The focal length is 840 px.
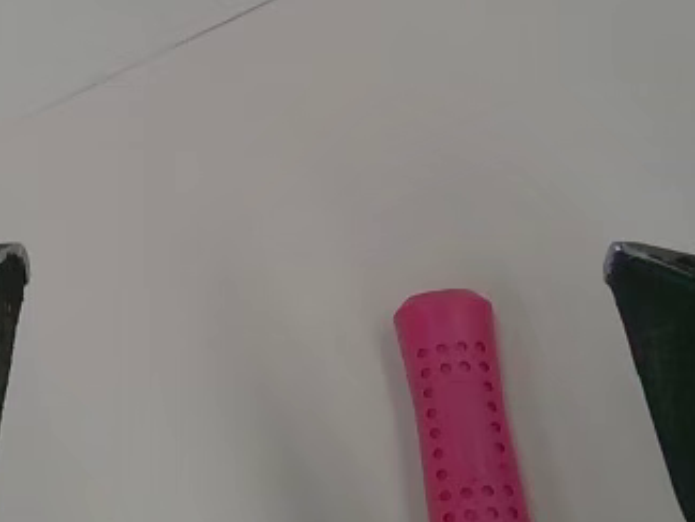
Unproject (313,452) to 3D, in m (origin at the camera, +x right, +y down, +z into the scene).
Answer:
(-0.009, 0.047, 0.215)

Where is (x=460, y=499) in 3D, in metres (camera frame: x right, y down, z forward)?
(0.025, 0.054, 0.200)

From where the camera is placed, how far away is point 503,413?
8.17 inches

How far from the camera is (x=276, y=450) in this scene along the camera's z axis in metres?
0.216

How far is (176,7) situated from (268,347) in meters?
0.134

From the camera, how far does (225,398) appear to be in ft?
0.730

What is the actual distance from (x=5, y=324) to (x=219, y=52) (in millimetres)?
203

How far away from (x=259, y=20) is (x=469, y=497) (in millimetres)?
167

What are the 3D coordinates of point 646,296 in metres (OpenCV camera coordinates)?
(0.033, 0.004, 0.098)

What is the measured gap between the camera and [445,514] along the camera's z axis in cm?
20.0

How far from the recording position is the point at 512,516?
0.198 m

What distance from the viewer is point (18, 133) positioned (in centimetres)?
27.6

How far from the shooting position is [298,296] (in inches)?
9.14

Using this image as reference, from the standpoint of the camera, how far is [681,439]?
0.303 feet

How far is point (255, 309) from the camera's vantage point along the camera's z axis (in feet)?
0.761
